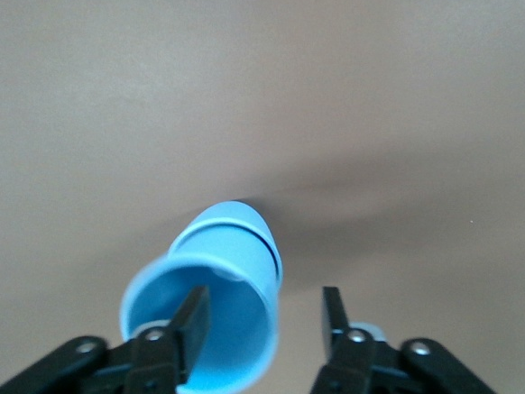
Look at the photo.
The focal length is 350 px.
How far would the fingers have to move in a straight line to touch the blue cup at (225, 251)? Tell me briefly.
Distance from the claw tips to the blue cup at (225, 251) is estimated at 3.9 cm.
